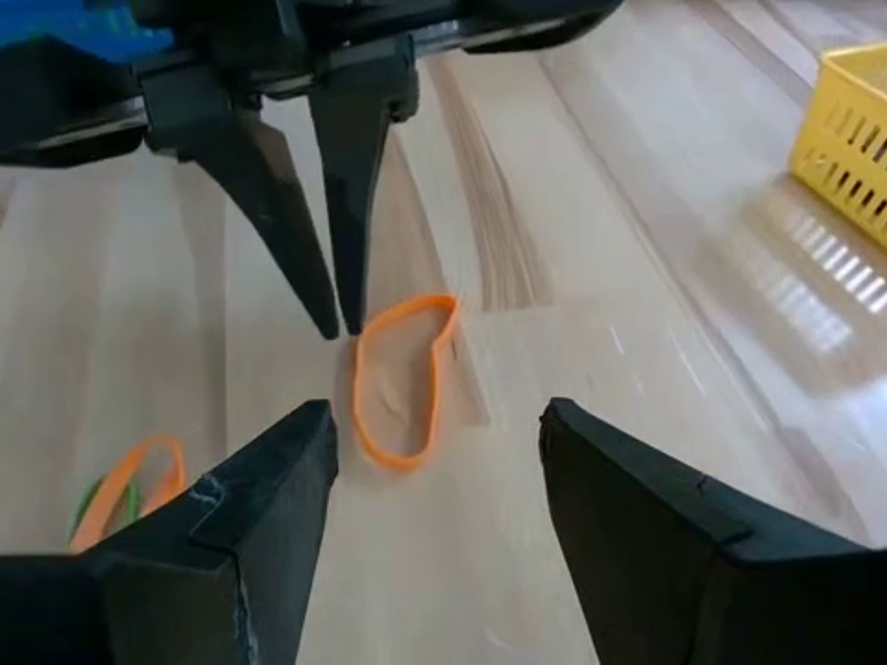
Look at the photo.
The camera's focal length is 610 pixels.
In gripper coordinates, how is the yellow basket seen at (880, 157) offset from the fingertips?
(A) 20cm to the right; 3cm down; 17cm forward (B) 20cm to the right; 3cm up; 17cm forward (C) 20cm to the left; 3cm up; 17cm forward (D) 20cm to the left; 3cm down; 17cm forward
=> (B) 20cm to the right; 3cm up; 17cm forward
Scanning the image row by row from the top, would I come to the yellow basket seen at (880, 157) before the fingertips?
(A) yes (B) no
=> (A) yes
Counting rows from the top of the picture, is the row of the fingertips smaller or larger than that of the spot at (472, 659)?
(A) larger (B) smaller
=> (B) smaller
